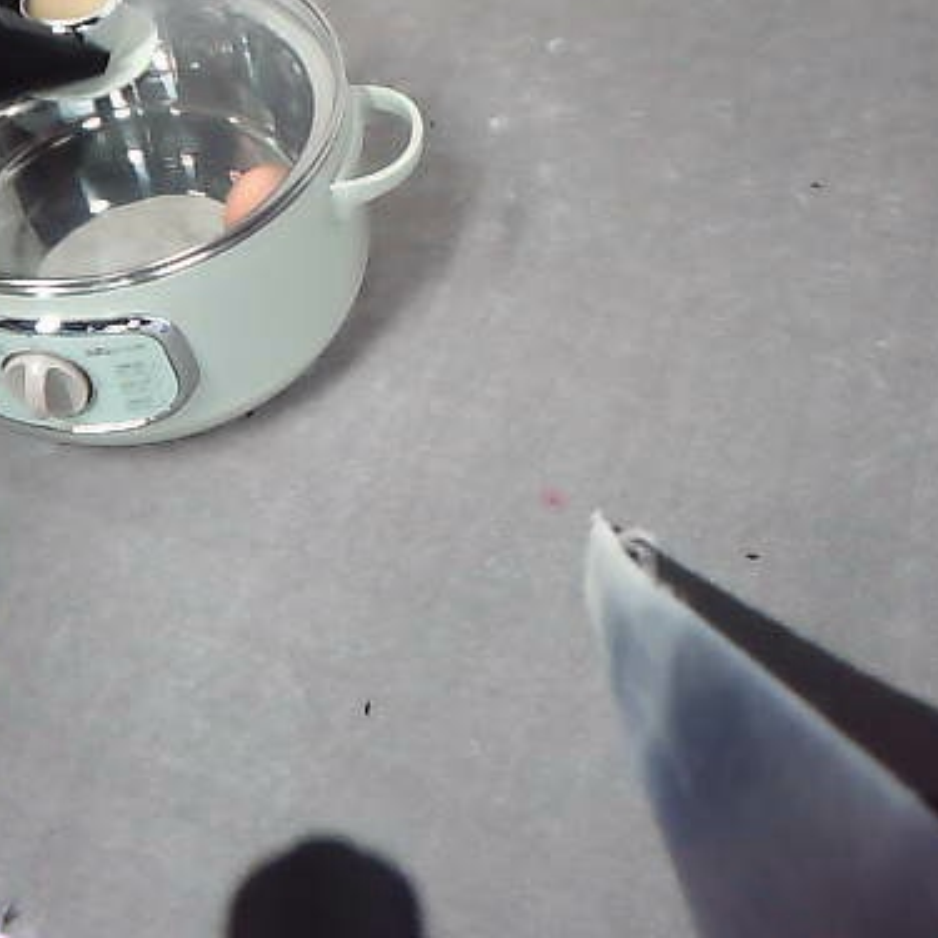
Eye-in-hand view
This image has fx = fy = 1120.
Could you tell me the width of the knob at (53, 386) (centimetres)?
Around 4.1 centimetres across.
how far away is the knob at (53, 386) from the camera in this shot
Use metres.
Its depth is about 0.498 metres.
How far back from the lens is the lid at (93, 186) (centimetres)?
Roughly 64.7 centimetres.
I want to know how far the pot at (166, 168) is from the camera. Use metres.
Close to 0.648 metres.
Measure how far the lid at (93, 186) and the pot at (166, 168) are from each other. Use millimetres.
Straight line: 43 millimetres.
